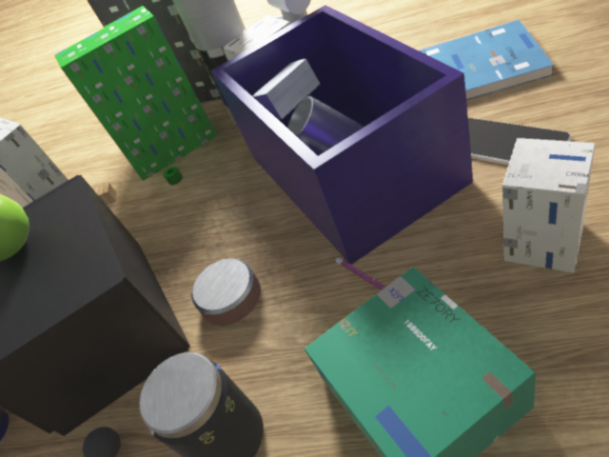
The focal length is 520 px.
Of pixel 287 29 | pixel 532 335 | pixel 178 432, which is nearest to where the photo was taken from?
pixel 178 432

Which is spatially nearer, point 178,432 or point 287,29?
point 178,432

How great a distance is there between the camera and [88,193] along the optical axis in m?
0.665

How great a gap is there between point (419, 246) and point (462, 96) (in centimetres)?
18.5

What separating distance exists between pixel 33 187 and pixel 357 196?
0.500 metres

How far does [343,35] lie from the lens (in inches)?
29.54

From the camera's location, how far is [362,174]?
579 mm

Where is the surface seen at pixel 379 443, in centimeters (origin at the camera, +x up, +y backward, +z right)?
(-18.0, -43.4, 6.3)

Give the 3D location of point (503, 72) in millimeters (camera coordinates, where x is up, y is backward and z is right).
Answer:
(236, -789, 303)

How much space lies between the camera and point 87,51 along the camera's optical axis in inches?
29.89

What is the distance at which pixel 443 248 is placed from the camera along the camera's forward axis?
0.634 m

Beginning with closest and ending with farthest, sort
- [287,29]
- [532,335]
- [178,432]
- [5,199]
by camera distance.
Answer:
[178,432] < [532,335] < [5,199] < [287,29]

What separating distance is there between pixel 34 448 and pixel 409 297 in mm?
482

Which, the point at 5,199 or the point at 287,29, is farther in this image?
the point at 287,29

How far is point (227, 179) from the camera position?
0.849 m

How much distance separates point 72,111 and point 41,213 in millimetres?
597

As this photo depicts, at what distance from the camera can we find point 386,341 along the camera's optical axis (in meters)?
0.493

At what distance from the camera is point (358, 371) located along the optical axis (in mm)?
481

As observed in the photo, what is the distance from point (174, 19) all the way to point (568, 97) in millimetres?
647

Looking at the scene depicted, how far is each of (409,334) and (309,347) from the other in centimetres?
9.8

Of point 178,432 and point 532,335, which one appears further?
point 532,335

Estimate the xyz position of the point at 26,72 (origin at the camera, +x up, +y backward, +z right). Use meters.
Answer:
(0.425, -1.416, -0.759)

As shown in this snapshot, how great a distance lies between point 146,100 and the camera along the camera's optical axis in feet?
2.752
